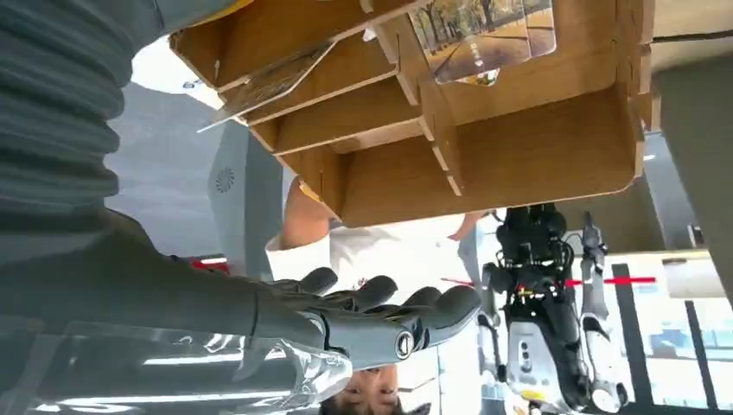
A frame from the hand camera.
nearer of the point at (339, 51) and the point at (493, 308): the point at (339, 51)
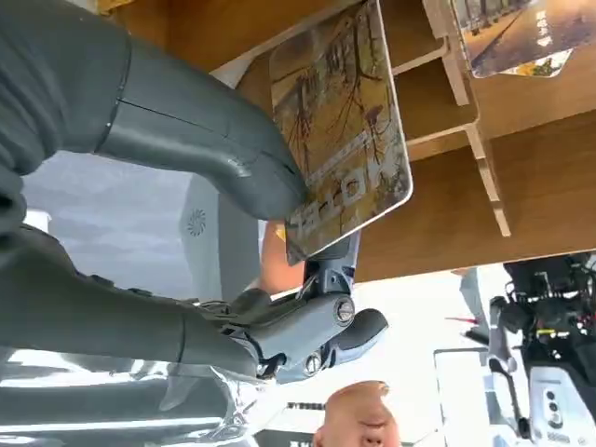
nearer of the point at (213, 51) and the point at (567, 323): the point at (213, 51)
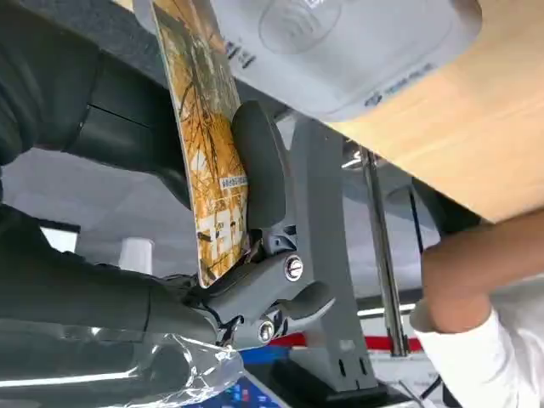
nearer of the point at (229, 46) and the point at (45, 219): the point at (229, 46)
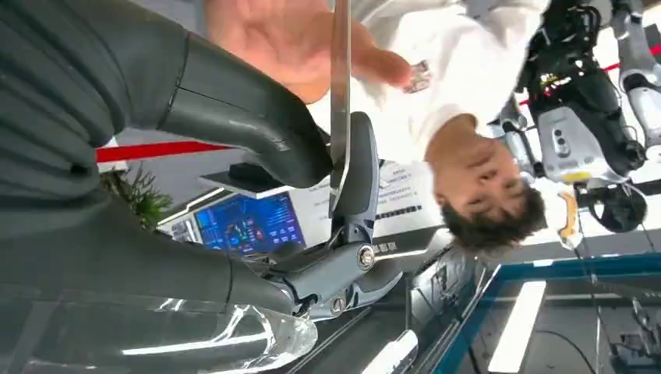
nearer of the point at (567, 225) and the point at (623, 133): the point at (623, 133)
